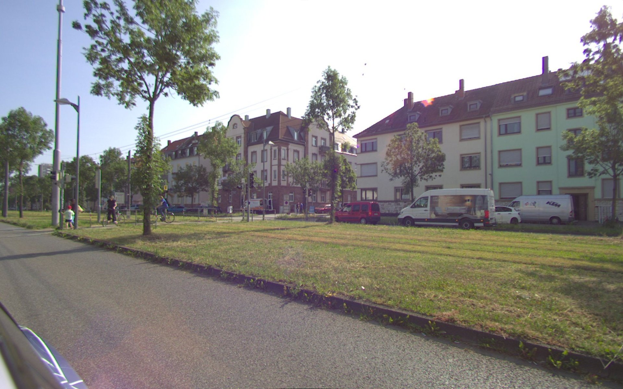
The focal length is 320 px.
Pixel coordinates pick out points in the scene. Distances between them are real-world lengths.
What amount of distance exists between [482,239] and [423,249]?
14.5 ft

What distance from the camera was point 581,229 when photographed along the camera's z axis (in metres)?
18.1

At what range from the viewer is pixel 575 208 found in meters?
26.6

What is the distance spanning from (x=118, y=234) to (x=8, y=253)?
4384mm

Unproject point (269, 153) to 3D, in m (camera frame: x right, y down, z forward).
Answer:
(-6.32, -6.63, 54.64)

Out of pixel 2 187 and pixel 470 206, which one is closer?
pixel 470 206

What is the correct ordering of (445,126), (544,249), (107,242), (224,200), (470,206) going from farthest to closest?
(224,200) > (445,126) > (470,206) > (107,242) > (544,249)

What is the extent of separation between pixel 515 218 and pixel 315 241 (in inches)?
776

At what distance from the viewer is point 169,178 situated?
78060mm

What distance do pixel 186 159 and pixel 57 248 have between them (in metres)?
65.1

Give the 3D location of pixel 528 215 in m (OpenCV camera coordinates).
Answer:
(19.13, 1.81, 27.98)

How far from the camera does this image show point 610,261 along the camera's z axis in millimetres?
7052

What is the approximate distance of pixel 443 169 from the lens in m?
29.1

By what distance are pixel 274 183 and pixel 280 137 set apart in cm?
764

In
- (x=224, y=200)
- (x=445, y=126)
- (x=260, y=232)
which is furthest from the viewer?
(x=224, y=200)

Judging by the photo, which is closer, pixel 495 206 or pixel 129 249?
pixel 129 249

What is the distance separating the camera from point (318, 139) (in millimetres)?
60755

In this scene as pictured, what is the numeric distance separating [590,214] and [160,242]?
110 feet

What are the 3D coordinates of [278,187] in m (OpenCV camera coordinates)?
(-4.55, -0.87, 52.85)

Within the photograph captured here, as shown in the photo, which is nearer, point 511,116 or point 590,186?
point 590,186

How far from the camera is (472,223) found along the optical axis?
1924 centimetres

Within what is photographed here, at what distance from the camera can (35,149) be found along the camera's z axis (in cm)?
2823

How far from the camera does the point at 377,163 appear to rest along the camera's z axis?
41.1m
